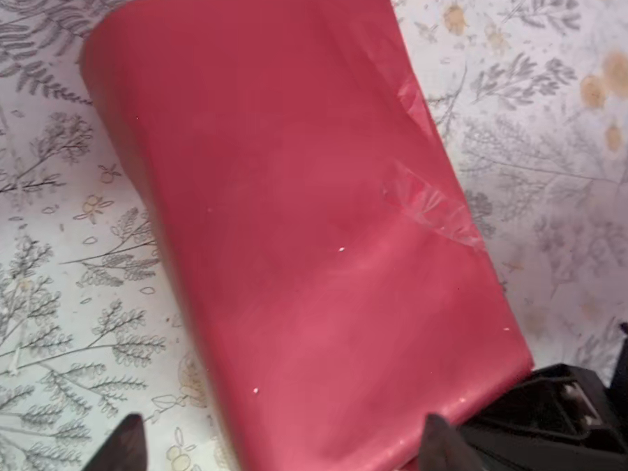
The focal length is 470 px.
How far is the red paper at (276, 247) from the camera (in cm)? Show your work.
True size ~ 13.0 cm
Opposite edges: (175, 288), (455, 178)
Size in pixels = sqrt((455 - 175)**2 + (288 - 178)**2) = 301 px
Depth = focal length * true size / size in pixels = 470 * 13.0 / 301 = 20.3 cm
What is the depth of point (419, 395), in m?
0.184
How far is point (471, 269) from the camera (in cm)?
20.5
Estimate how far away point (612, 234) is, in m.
0.371
